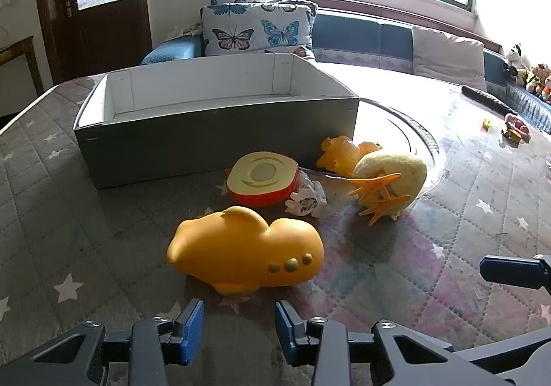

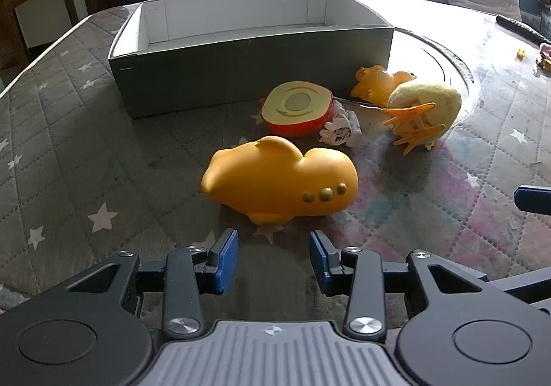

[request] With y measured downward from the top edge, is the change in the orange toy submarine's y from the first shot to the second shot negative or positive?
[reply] negative
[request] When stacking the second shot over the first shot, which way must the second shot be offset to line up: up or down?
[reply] down
